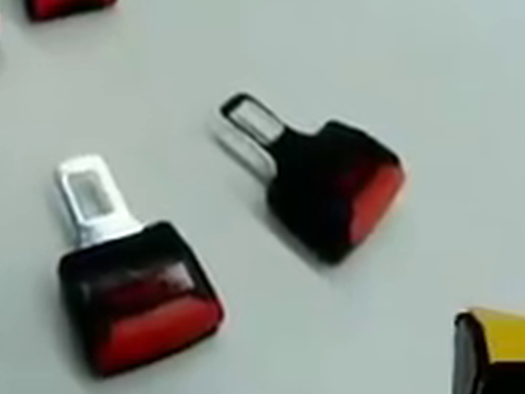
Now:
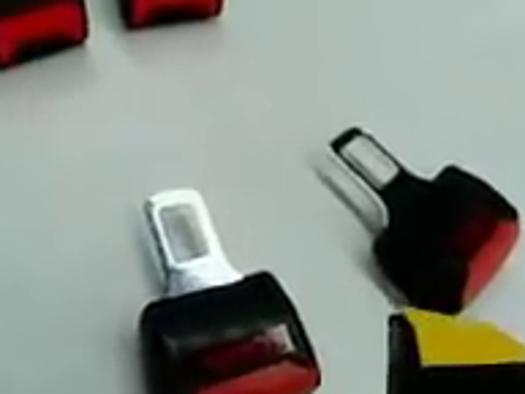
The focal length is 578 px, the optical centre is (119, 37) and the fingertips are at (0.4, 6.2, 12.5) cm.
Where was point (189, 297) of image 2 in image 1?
[99, 247]
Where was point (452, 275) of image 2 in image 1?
[340, 217]
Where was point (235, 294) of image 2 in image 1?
[138, 242]
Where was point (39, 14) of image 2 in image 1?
out of view
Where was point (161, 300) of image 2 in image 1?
[75, 252]
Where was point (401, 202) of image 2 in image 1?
[287, 155]
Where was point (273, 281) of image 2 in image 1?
[171, 229]
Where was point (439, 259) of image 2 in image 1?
[328, 204]
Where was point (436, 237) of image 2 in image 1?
[321, 184]
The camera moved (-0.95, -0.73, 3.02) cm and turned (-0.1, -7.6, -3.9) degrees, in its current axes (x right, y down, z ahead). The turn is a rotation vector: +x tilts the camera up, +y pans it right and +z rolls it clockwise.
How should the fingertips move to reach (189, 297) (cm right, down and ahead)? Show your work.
In image 1: (99, 247)
Lens distortion: too large to triangulate
Depth ≈ 17.5 cm
Right of the camera ≈ 2.3 cm
Down from the camera ≈ 8.5 cm
From the fingertips = (right, down, depth) - fingertips = (2.3, 8.5, 17.5) - (0.4, 6.2, 12.5) = (1.9, 2.3, 5.0) cm
Between the fingers? no
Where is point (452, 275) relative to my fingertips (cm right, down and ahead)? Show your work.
In image 1: (340, 217)
Lens distortion: too large to triangulate
Depth ≈ 17.1 cm
Right of the camera ≈ 12.1 cm
Down from the camera ≈ 8.6 cm
From the fingertips = (right, down, depth) - fingertips = (12.1, 8.6, 17.1) - (0.4, 6.2, 12.5) = (11.7, 2.4, 4.6) cm
Between the fingers? no
